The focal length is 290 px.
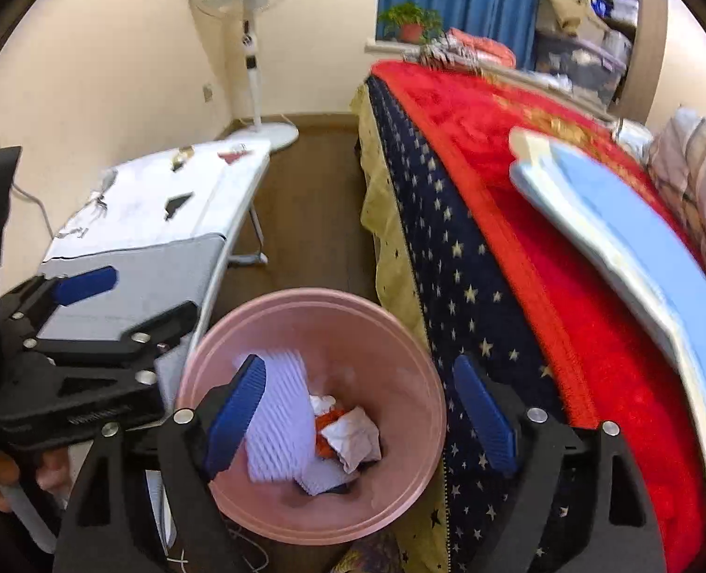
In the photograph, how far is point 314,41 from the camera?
3.369 feet

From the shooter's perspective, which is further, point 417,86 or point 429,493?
point 417,86

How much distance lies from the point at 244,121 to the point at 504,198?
1.605 m

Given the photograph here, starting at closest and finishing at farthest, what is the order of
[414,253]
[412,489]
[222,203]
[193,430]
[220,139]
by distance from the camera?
[193,430] < [412,489] < [414,253] < [222,203] < [220,139]

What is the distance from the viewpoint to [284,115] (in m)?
1.343

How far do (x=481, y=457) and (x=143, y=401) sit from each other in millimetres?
192

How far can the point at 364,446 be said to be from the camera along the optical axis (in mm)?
366

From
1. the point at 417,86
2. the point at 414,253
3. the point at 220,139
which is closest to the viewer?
the point at 414,253

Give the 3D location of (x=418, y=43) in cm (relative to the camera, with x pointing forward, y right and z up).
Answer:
(116.7, 36.2, 139.3)

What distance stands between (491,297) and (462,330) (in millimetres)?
39

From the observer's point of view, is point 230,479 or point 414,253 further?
point 414,253

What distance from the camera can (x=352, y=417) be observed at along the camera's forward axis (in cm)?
39.0

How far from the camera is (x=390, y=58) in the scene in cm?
113.4

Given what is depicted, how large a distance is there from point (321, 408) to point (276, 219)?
2.245 feet

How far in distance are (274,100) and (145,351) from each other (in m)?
1.601

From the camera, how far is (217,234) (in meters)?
0.340

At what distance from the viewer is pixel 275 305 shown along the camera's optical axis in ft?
0.986

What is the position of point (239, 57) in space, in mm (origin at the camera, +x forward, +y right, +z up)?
(1036, -593, 1179)

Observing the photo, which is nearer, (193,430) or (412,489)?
(193,430)

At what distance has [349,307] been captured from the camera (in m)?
0.307

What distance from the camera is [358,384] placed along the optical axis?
385 mm

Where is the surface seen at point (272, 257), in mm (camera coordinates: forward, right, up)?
(816, -234, 86)

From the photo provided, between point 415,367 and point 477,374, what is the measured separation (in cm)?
18.8
